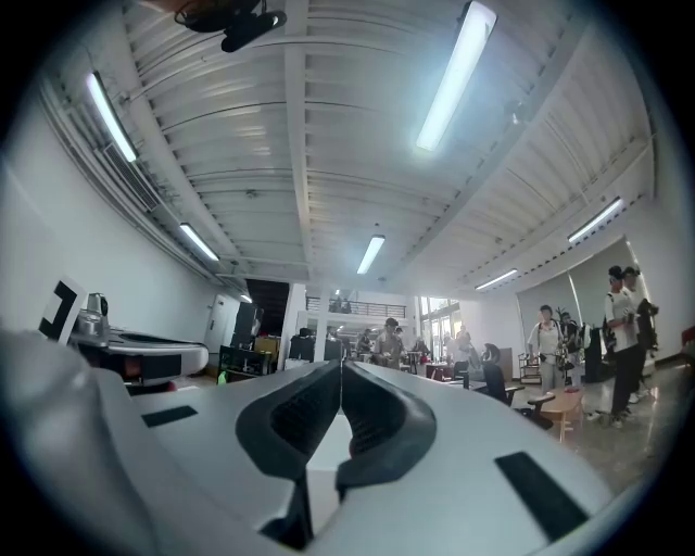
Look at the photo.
Of the surface at x=456, y=168 and the surface at x=209, y=254, the lower depth value goes to the surface at x=456, y=168.
Of the surface at x=250, y=142 and the surface at x=218, y=328, the lower depth value goes to the surface at x=250, y=142.
Of the surface at x=476, y=181 and the surface at x=278, y=338, the lower depth value goes to the surface at x=476, y=181.
The surface at x=400, y=304 lies at roughly 5.4 m from the camera.
distance from the surface at x=456, y=168 to the surface at x=476, y=181 is roughly 0.3 m
The distance from the surface at x=218, y=328 to the surface at x=209, y=254 is 3.4 m.
